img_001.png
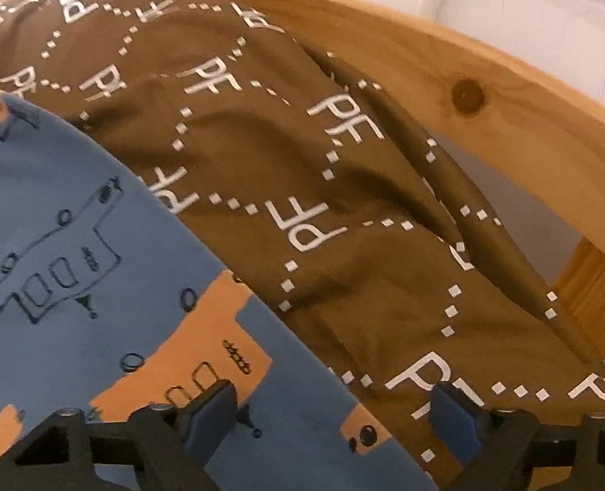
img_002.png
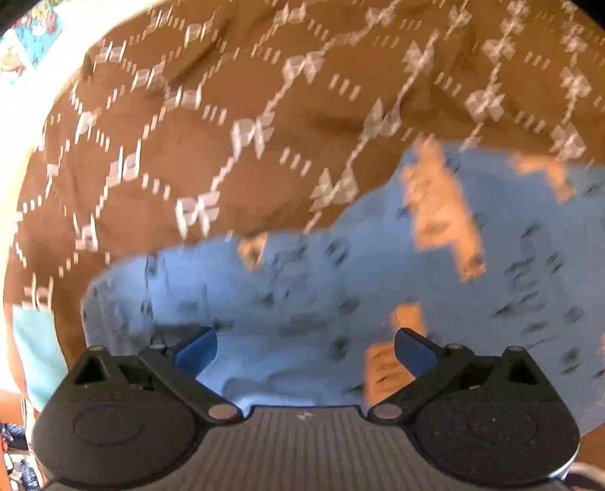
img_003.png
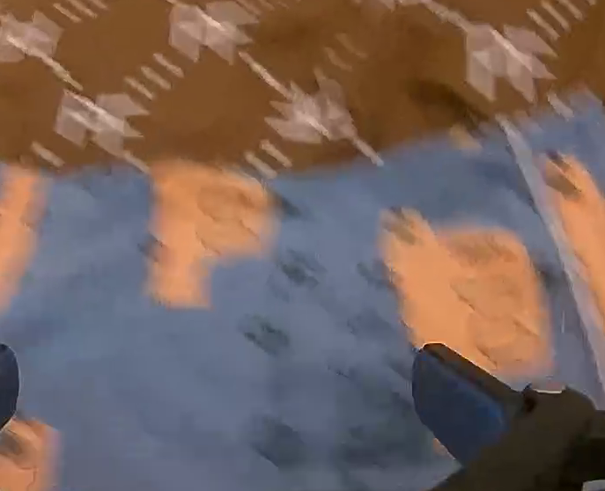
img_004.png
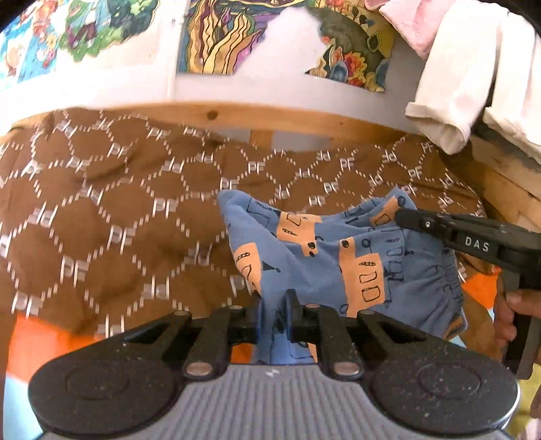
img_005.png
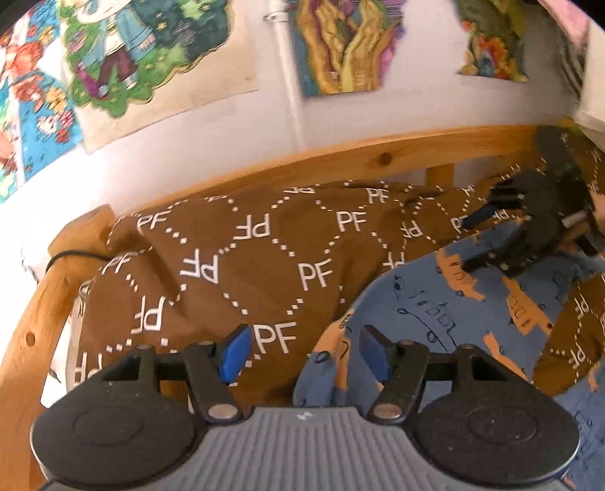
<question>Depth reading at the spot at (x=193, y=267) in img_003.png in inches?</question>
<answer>~9.0 inches.</answer>
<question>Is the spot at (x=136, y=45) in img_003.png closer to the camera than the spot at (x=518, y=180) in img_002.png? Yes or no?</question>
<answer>No.</answer>
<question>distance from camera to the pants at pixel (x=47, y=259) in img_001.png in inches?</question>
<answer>~7.0 inches.</answer>
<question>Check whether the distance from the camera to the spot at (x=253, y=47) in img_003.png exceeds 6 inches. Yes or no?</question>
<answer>Yes.</answer>
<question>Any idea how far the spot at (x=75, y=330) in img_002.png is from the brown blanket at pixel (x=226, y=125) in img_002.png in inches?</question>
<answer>~6.9 inches.</answer>
